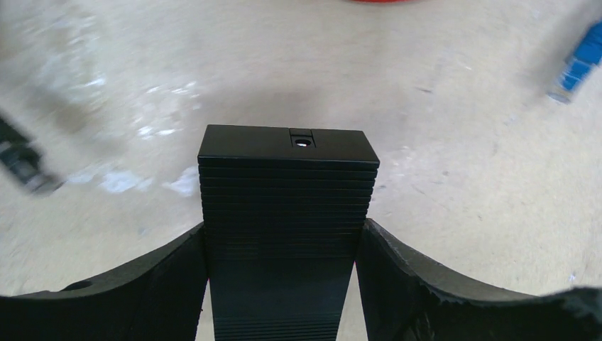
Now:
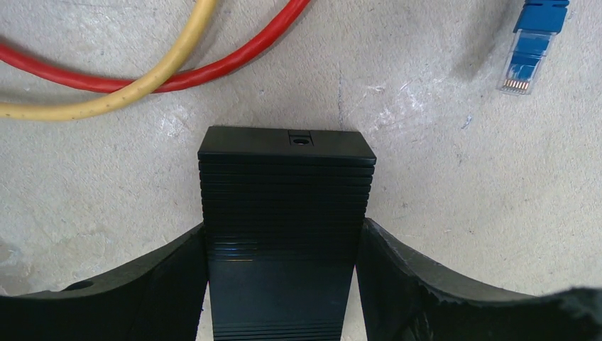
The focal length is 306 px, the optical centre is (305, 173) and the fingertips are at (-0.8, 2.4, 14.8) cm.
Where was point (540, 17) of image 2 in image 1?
[589, 54]
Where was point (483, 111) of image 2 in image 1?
[528, 113]
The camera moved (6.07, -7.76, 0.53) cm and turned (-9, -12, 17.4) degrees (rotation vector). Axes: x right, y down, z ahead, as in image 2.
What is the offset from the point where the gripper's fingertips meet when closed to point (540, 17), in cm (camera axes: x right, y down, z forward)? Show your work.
Match in image 1: (589, 54)
Lens distortion: small
Corrected for the turn = (589, 54) rotated by (9, 12, -17.4) degrees = (705, -177)
Parallax in y = -177 - 17 = -194 px
Pixels from centre = -177 - 173 = -350 px
Depth = (focal length * move down - pixels from centre * move ahead) / parallax = (306 * (-7.76) - (-350) * 0.53) / (-194) = (-2374.56 - (-185.5)) / (-194) = -2189.06 / (-194) = 11.3 cm
Right of the camera = (x - centre x) * depth / focal length = (540 - 305) * 11.3 / 306 = 8.7 cm
Down from the camera = (y - centre y) * depth / focal length = (17 - 173) * 11.3 / 306 = -5.8 cm
Offset = (right, down, depth) - fingertips = (8.7, -5.8, 11.3) - (-0.8, 2.4, 14.8) = (9.5, -8.2, -3.5) cm
Between the fingers? no
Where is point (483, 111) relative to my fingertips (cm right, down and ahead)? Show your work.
Match in image 1: (528, 113)
Lens distortion: small
Corrected for the turn = (528, 113) rotated by (9, 12, -17.4) degrees = (620, -53)
Parallax in y = -53 - 111 = -164 px
Pixels from centre = -53 - 173 = -226 px
Depth = (focal length * move down - pixels from centre * move ahead) / parallax = (306 * (-7.76) - (-226) * 0.53) / (-164) = (-2374.56 - (-119.78)) / (-164) = -2254.78 / (-164) = 13.7 cm
Right of the camera = (x - centre x) * depth / focal length = (483 - 305) * 13.7 / 306 = 8.0 cm
Down from the camera = (y - centre y) * depth / focal length = (111 - 173) * 13.7 / 306 = -2.8 cm
Offset = (right, down, depth) - fingertips = (8.0, -2.8, 13.7) - (-0.8, 2.4, 14.8) = (8.8, -5.2, -1.1) cm
Between the fingers? no
